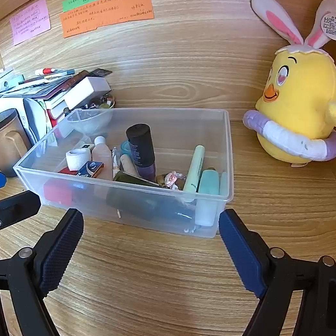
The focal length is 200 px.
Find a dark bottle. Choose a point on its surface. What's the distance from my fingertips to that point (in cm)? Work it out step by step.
Where the fingertips would meet: at (151, 215), depth ≈ 12.9 cm
Dark bottle: at (142, 148), depth ≈ 21.1 cm
Ahead = object depth − fingertip depth = 21.1 − 12.9 = 8.2 cm
Right of the fingertips ≈ -0.9 cm
Down from the fingertips ≈ -4.9 cm
Straight-line distance = √(ahead² + right² + down²) = √(8.2² + (-0.9)² + (-4.9)²) = 9.6 cm
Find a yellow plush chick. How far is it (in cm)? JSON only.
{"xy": [299, 108], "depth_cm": 18.5}
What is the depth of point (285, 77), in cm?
19.8
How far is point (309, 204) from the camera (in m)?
0.195
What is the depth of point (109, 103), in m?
0.375
